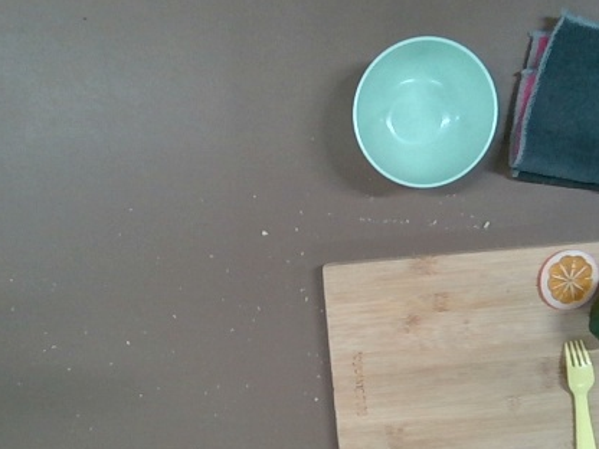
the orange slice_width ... 2 in
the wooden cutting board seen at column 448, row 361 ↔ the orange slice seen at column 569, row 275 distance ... 6 in
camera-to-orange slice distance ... 21 in
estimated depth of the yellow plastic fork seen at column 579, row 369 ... 21 in
